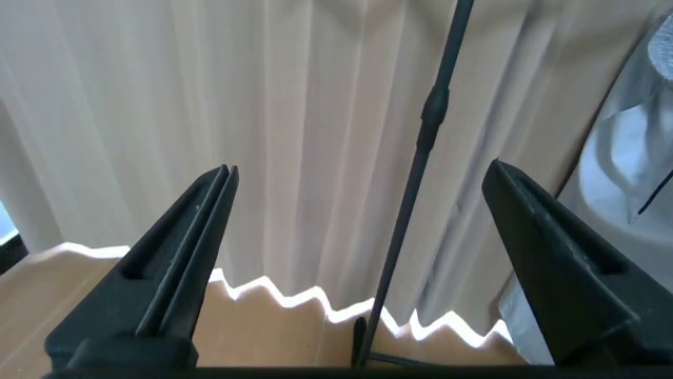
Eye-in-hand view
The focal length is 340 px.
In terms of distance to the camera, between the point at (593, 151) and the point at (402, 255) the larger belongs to the point at (402, 255).
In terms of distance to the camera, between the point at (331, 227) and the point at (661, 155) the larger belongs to the point at (331, 227).
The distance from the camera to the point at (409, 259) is 99.6 cm.
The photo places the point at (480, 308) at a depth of 109.3 cm.
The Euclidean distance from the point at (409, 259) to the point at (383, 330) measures 30.4 cm.
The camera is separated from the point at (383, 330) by 113.8 cm.
